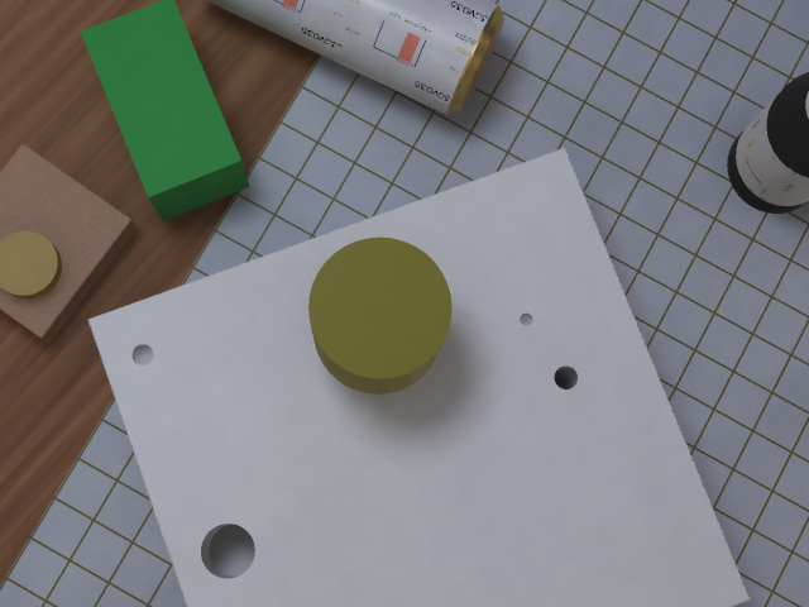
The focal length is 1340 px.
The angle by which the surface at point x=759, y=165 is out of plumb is 0 degrees.
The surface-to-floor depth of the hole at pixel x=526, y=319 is 0.4 centimetres.
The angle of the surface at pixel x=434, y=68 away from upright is 47 degrees.
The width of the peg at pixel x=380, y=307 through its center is 5.4 centimetres.
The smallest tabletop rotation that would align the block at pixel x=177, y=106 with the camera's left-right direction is 67 degrees.
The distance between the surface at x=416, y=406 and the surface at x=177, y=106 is 16.4 centimetres.
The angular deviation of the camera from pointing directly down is 10 degrees.
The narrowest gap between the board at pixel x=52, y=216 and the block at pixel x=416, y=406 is 2.0 centimetres.
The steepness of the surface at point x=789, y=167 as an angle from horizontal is 90 degrees.
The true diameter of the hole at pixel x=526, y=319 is 0.5 centimetres.
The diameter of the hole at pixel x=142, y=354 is 0.9 centimetres.
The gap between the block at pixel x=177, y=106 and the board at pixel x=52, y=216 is 1.2 centimetres.
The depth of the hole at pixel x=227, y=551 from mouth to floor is 3.1 centimetres.
